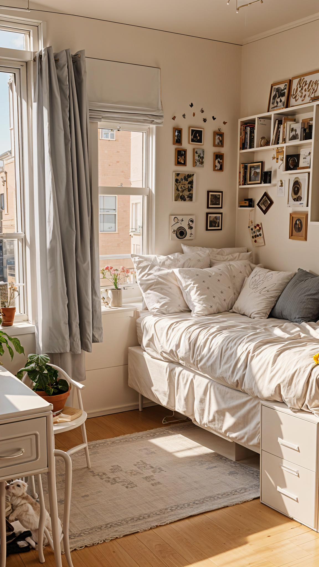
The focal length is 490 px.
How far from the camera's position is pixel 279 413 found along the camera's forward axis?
7.52ft

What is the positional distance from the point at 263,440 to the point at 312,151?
1947 millimetres

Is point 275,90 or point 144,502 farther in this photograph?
point 275,90

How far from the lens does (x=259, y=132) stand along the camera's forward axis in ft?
12.6

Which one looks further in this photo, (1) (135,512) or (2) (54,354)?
(2) (54,354)

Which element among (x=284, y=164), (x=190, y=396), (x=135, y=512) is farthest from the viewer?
(x=284, y=164)

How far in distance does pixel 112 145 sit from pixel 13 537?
2.61 metres

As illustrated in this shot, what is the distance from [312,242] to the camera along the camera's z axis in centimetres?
348

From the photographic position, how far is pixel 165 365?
326 cm

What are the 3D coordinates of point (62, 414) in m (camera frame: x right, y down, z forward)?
(-0.48, 0.65, 2.46)

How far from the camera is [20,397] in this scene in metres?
1.71

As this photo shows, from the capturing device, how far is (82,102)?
3.19 metres

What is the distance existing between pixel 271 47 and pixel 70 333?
2.62 meters

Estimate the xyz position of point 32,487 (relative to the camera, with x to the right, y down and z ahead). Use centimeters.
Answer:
(-63, 101, 243)

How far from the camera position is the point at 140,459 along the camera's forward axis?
2881 millimetres

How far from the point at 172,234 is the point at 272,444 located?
1.99 metres

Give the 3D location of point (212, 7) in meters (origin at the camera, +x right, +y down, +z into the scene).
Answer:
(0.35, -1.80, 3.20)

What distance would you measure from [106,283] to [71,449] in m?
1.45

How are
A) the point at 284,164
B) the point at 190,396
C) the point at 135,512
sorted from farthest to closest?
the point at 284,164
the point at 190,396
the point at 135,512

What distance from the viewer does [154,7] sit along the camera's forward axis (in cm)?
321

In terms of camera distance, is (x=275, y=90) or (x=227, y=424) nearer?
(x=227, y=424)

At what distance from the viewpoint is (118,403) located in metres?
3.68

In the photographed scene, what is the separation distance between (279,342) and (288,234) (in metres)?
1.35
